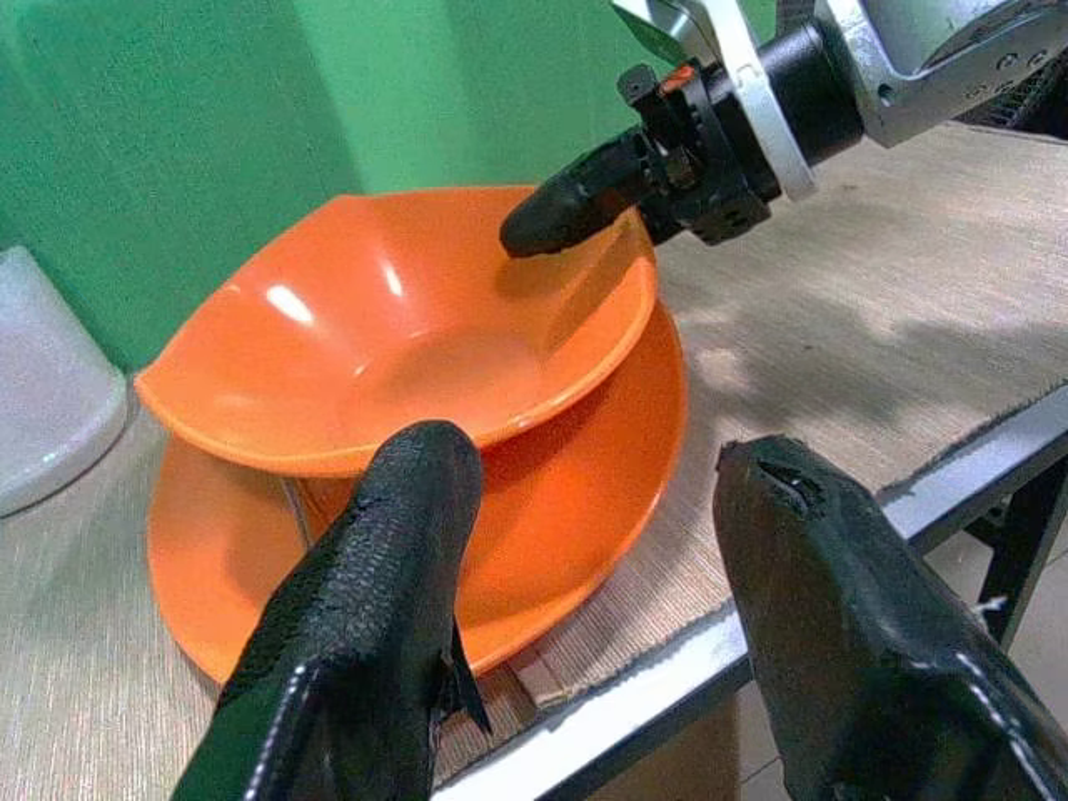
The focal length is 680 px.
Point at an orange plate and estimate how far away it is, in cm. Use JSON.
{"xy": [387, 316], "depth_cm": 33.1}
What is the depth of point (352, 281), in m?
0.33
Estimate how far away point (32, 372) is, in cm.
30.8
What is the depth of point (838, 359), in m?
0.28
